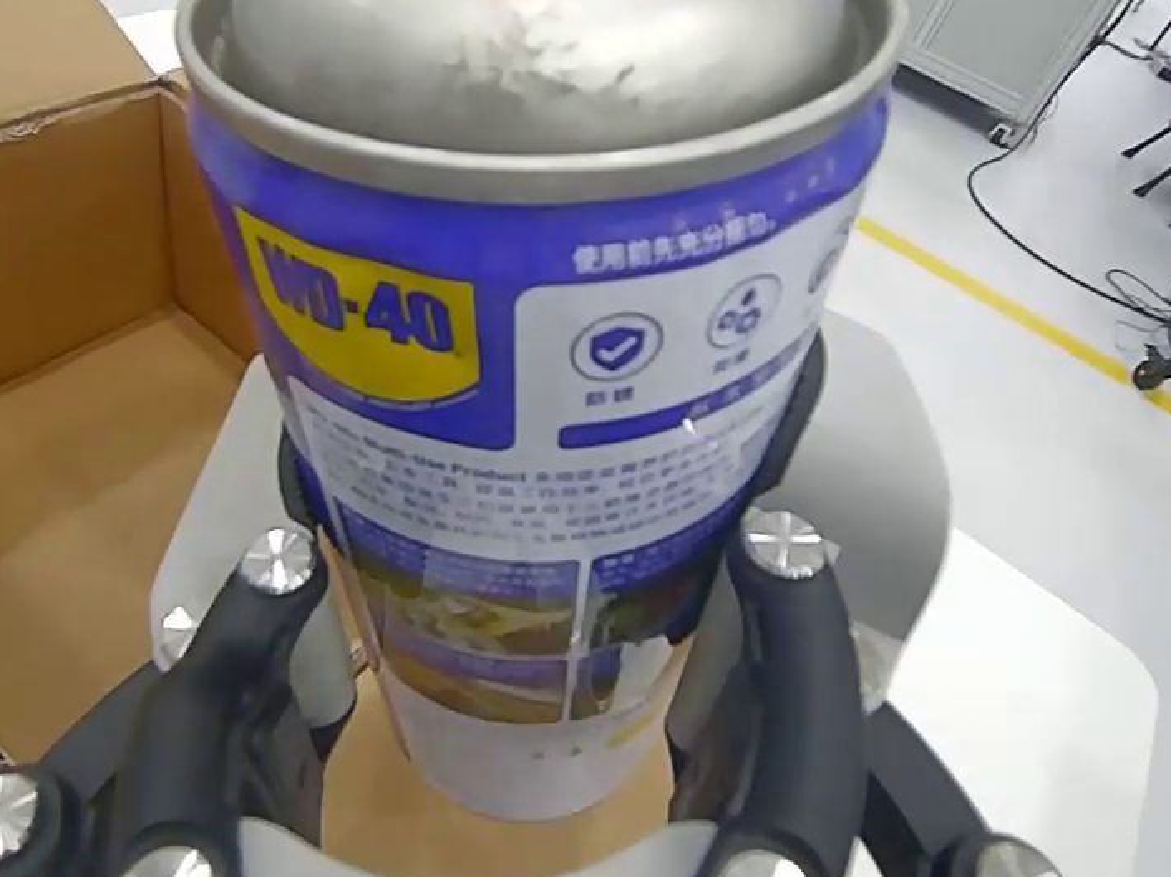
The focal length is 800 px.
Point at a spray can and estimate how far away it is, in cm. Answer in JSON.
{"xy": [539, 111], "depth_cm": 5.7}
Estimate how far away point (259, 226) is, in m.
0.07
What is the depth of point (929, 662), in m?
0.45
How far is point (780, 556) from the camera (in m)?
0.09
